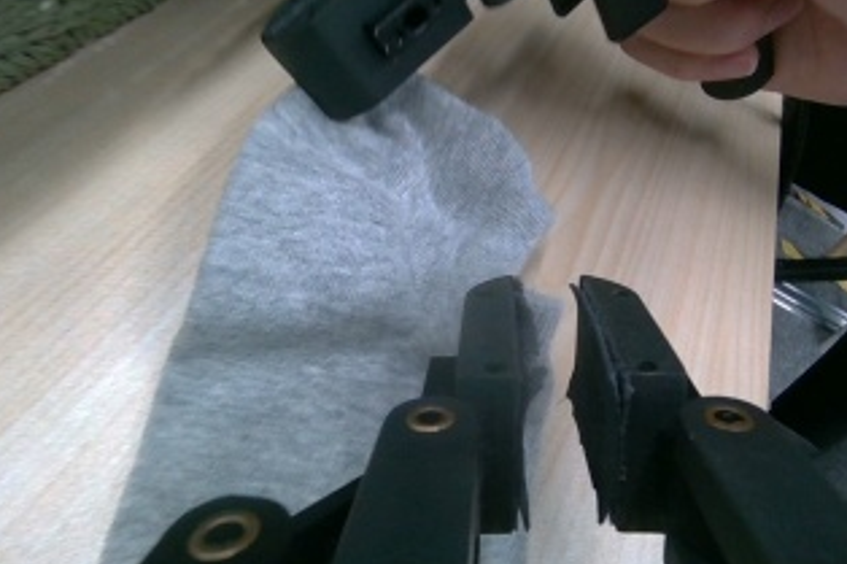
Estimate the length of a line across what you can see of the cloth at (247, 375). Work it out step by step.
True size ≈ 12.1 cm
Endpoints: (101, 563), (462, 102)
Size in the image = √((462 - 101)² + (563 - 102)²) = 586 px
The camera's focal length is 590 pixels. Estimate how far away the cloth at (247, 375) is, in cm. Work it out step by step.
Distance from the camera = focal length × true size / size in the image = 590 × 12.1 / 586 = 12.2 cm
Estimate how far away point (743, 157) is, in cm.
23.5
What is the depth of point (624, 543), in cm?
12.8
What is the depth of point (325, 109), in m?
0.124
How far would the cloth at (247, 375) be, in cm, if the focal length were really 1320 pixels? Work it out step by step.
Distance from the camera = focal length × true size / size in the image = 1320 × 12.1 / 586 = 27.3 cm
